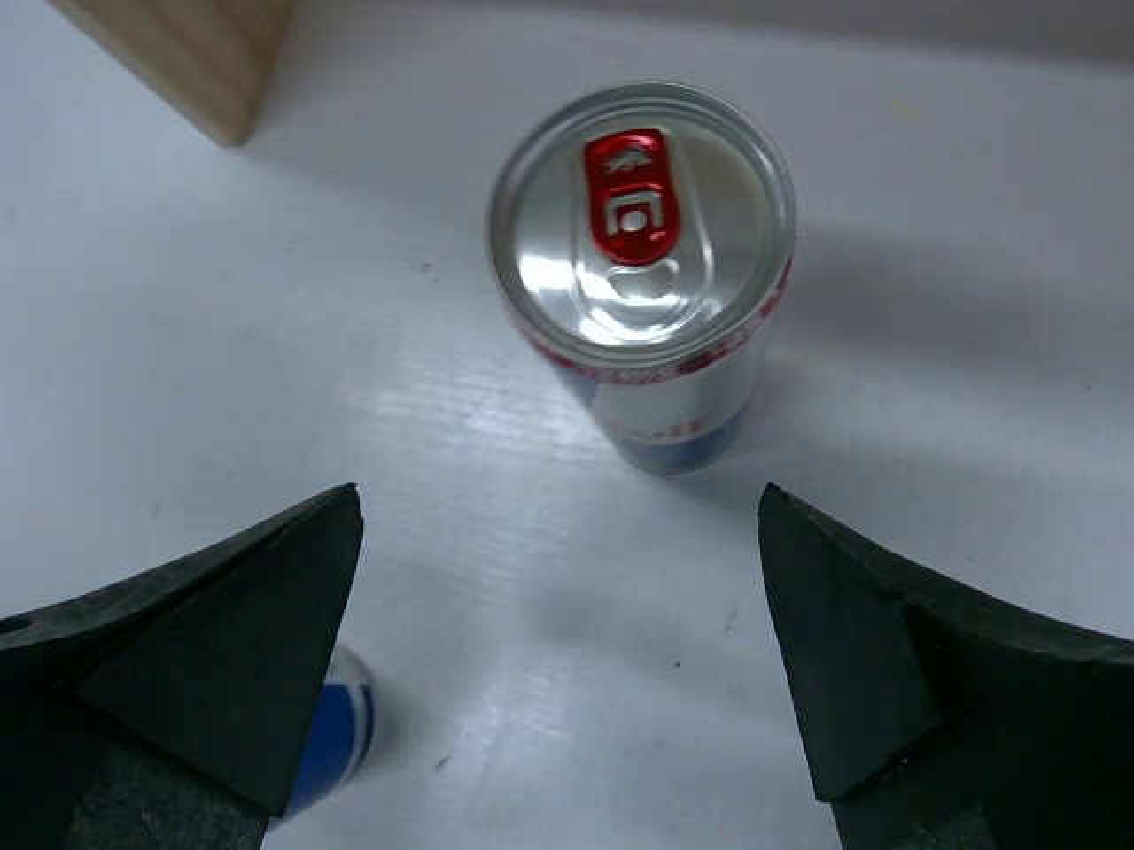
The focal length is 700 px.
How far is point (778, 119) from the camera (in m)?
0.25
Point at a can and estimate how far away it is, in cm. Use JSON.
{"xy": [644, 211], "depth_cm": 11.2}
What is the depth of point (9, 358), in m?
0.29
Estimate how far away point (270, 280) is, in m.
0.28
